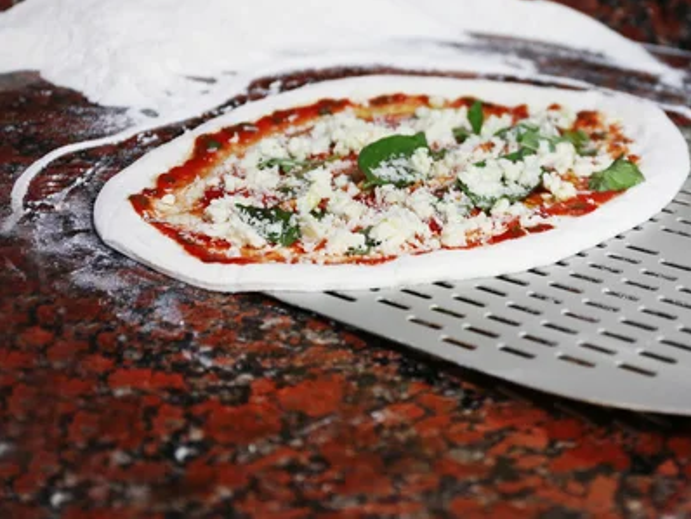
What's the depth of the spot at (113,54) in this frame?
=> 1.047 metres
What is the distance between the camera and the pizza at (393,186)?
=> 0.873 metres
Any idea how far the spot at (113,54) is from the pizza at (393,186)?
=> 0.265 metres
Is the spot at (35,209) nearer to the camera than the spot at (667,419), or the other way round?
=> The spot at (667,419)
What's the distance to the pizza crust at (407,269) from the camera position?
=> 0.781 metres
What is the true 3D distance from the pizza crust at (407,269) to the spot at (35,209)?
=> 0.216 metres
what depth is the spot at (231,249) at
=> 0.814 metres
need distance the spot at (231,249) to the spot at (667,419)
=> 0.239 metres
